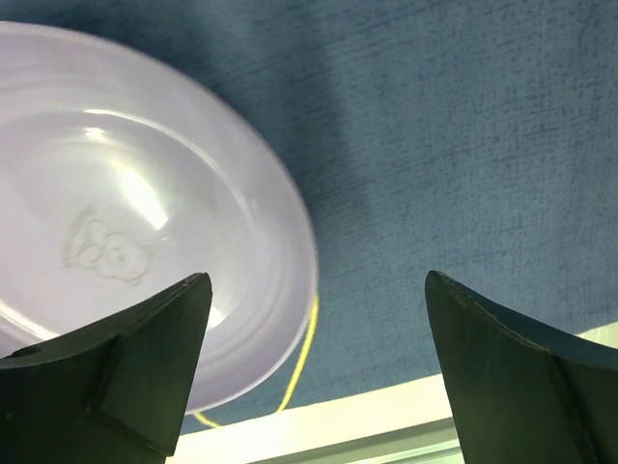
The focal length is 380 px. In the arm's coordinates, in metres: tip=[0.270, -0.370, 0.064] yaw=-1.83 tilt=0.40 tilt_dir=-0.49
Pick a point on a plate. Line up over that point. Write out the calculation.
Plate: pixel (138, 186)
Going straight down, the gripper lands at: (312, 257)
Gap right in the picture ≈ -0.076 m
Gap up in the picture ≈ 0.029 m
Picture right, in the arm's axes = (cos(yaw), sin(yaw)) = (cos(-1.83), sin(-1.83)) = (-0.256, -0.967)
Picture up, in the arm's axes = (-sin(yaw), cos(yaw)) = (0.967, -0.256)
Move = gap right * picture right + gap up * picture up = -0.076 * (-0.256, -0.967) + 0.029 * (0.967, -0.256) = (0.047, 0.066) m
Goal = tip + move = (0.270, -0.370) + (0.047, 0.066) = (0.317, -0.304) m
Length of the move = sqrt(0.047^2 + 0.066^2) = 0.081 m
Lined up before moving (within 0.02 m)? 0.081 >= 0.02, so no
